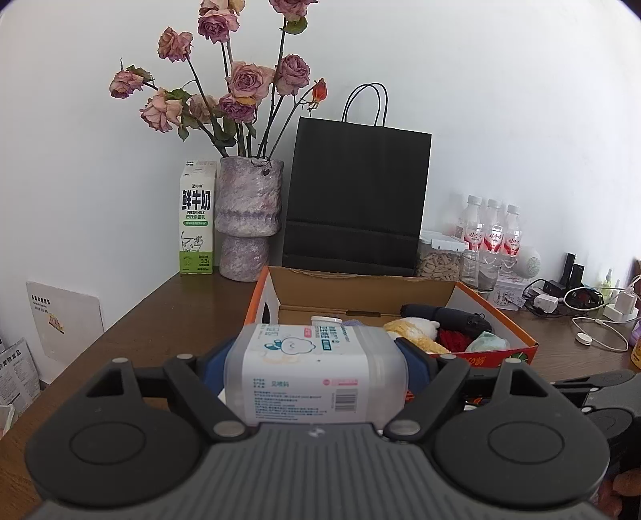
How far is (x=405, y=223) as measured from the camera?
54.7cm

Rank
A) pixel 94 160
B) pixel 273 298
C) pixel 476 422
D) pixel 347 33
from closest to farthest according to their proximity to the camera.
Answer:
1. pixel 476 422
2. pixel 273 298
3. pixel 347 33
4. pixel 94 160

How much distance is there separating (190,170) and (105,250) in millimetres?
391

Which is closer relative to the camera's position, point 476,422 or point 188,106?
point 476,422

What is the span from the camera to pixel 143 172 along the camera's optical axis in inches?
24.80

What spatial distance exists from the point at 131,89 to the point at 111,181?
1.040 feet

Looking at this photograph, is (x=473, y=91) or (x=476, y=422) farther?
(x=473, y=91)

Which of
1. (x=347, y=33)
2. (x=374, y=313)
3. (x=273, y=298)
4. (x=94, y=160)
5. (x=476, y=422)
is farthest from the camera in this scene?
(x=94, y=160)

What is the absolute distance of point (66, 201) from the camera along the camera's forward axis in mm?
642

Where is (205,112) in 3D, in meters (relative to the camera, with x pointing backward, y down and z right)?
(-0.502, -0.306, -0.220)

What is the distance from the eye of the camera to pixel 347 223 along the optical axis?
558 mm

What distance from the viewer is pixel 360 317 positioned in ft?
1.576

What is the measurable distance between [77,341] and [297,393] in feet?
3.562

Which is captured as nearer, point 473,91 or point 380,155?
point 380,155

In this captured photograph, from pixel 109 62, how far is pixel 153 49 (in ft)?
0.527

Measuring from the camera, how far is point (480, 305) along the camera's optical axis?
41.1cm

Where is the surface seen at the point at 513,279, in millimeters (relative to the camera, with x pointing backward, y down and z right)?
(-581, 25, 448)

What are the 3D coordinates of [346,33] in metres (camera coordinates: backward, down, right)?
(-0.537, -0.547, 0.067)

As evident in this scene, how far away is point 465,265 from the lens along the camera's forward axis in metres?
0.563

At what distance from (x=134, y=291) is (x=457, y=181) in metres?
0.890

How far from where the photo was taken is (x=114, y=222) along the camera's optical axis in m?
0.665

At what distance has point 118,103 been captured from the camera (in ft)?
1.879

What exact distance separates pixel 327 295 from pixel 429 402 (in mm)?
411
